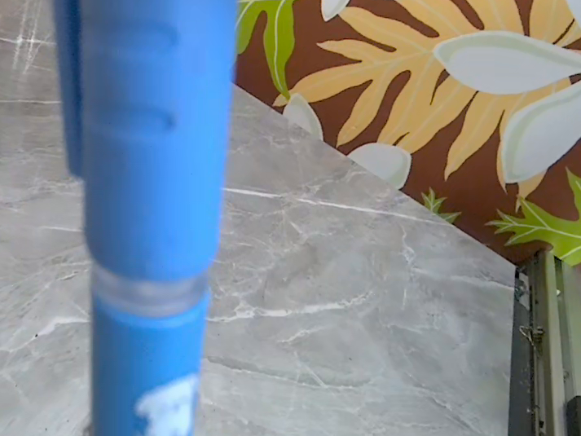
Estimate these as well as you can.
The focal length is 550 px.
Say the depth of the point at <269, 80>. Report lengths in inches.
It's 28 in away.

Say the depth of the point at <384, 3>. Report lengths in inches.
It's 25 in away.

Say the depth of the point at <344, 9>. Report lengths in inches.
It's 26 in away.

Say the depth of the point at <348, 50>. Report lengths in inches.
It's 27 in away.

Say the depth of the point at <547, 149>. Report lengths in inches.
It's 26 in away.

Say the depth of the point at <410, 157>. Report lengths in inches.
It's 28 in away.

Distance of the point at <547, 149> relative to the point at <473, 231>? Report lengths in inches.
About 5 in apart.

Please determine how far apart the point at <348, 50> and the point at <344, 9> are. Report lengths in inches.
Around 2 in.

